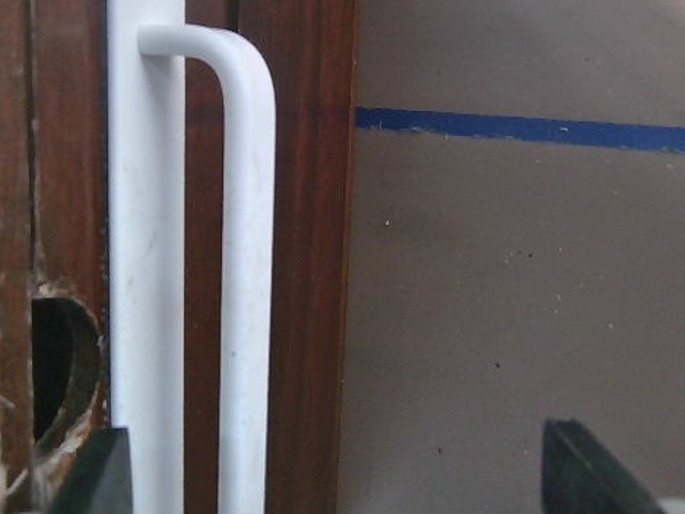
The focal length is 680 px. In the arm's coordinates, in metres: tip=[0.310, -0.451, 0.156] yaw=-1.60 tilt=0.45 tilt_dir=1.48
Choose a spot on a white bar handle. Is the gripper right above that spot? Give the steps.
White bar handle: at (246, 278)
Going straight down, the gripper lands at: (465, 295)
Error right in the image ≈ -0.018 m
Error up in the image ≈ 0.038 m
Image right, in the arm's axes = (cos(yaw), sin(yaw)) = (cos(-1.60), sin(-1.60)) = (-0.029, -1.000)
Image up, in the arm's axes = (-sin(yaw), cos(yaw)) = (1.000, -0.029)
Move = error right × image right + error up × image up = -0.018 × (-0.029, -1.000) + 0.038 × (1.000, -0.029) = (0.039, 0.017) m
New position = tip + move = (0.310, -0.451) + (0.039, 0.017) = (0.349, -0.434) m
Length of the move = √(0.039² + 0.017²) = 0.043 m
Lined up (within 0.02 m)? 0.043 ≥ 0.02, so no
